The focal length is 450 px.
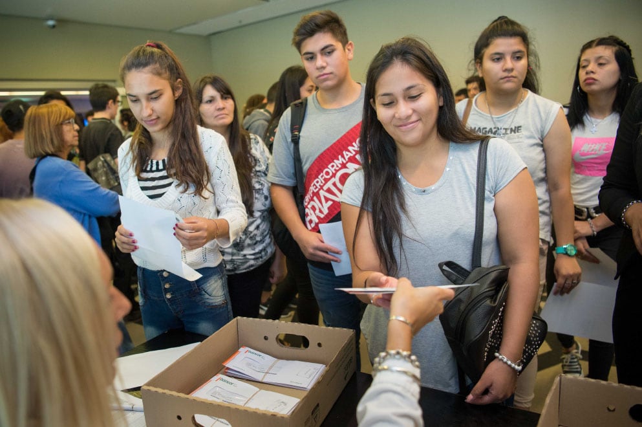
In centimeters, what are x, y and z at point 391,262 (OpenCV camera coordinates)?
(19, 14, 124)

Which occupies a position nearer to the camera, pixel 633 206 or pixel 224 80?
pixel 633 206

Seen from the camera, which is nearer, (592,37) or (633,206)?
(633,206)

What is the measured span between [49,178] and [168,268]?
1366mm

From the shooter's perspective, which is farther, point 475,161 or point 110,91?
point 110,91

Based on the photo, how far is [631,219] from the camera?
1.27 metres

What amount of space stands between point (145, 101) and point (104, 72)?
689 centimetres

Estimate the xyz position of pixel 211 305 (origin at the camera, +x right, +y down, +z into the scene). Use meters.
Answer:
(-0.37, 0.31, 1.54)

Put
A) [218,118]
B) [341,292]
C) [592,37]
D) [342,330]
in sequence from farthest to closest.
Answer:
1. [592,37]
2. [218,118]
3. [341,292]
4. [342,330]

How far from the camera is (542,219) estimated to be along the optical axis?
5.83ft

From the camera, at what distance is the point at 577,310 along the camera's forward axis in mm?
1699

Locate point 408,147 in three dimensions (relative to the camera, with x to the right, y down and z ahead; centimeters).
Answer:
(24, -18, 127)

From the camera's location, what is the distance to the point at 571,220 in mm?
1797

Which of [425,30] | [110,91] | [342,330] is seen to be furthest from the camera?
[425,30]

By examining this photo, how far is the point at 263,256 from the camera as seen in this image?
2055 mm

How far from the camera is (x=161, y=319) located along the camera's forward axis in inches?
60.8

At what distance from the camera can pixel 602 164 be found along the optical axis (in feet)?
7.21

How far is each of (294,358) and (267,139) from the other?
1.60 m

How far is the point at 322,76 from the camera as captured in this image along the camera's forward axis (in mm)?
1780

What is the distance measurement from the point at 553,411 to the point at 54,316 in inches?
34.6

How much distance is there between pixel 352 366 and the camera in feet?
3.75

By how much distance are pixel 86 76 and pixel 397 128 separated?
7.41 meters

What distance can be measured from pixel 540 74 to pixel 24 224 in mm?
6113
